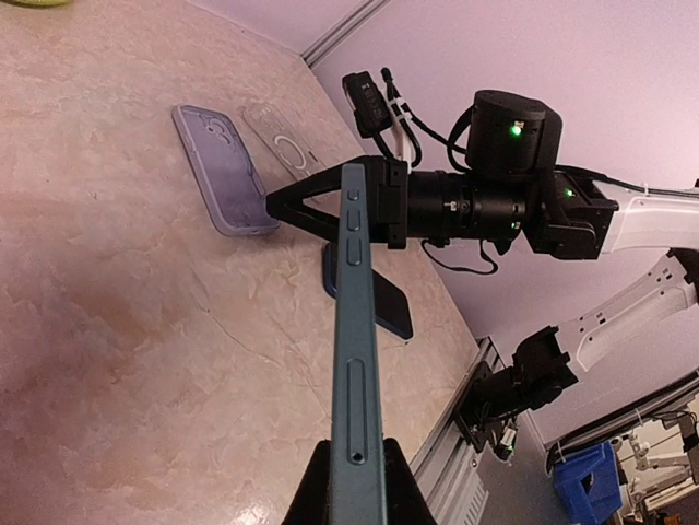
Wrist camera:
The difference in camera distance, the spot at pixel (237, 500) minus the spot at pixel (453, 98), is -19.9 inches.
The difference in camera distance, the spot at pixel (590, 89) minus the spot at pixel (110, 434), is 16.1 inches.
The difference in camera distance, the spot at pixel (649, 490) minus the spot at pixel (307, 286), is 19.0 inches.
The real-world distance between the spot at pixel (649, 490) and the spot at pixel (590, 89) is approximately 48.5 inches.
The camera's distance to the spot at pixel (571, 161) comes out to 23.9 inches.
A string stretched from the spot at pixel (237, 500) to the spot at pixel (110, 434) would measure 3.3 inches.
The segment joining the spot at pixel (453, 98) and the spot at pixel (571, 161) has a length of 10.2 inches.
